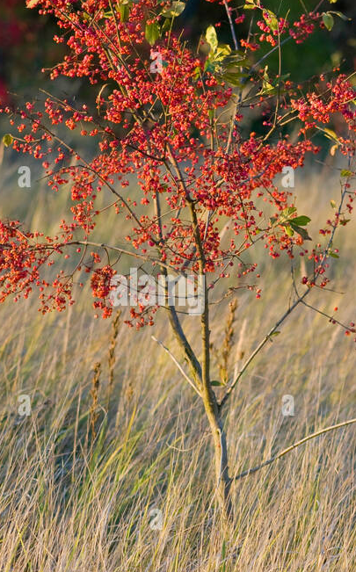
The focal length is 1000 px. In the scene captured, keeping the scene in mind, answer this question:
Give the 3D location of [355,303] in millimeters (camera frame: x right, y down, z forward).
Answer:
(965, 97, 5432)

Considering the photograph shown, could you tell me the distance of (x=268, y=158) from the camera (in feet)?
9.36

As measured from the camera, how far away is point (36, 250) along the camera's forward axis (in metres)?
2.93

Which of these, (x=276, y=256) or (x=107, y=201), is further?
(x=107, y=201)

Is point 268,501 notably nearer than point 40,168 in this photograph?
Yes

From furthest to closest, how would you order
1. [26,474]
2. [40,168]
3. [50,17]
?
[50,17] > [40,168] > [26,474]

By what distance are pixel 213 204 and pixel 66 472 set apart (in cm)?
126

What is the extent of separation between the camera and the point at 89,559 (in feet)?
9.67

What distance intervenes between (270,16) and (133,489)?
5.30ft

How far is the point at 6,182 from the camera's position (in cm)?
795

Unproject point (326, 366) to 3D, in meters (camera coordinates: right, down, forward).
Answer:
(0.67, 0.37, 4.51)

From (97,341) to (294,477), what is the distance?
1.29 meters

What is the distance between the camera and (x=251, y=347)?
177 inches

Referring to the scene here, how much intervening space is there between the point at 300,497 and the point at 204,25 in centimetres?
1250

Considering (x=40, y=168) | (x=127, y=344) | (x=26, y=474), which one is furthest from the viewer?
(x=40, y=168)

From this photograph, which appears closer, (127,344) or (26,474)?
(26,474)

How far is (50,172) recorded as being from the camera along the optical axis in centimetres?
275

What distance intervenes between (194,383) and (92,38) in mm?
1151

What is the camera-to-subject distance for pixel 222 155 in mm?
2860

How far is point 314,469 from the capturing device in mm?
3408

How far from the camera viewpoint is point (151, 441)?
12.1 ft

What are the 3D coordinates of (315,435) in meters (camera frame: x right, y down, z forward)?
(0.41, 0.45, 2.98)

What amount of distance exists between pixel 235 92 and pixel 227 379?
1.08 m
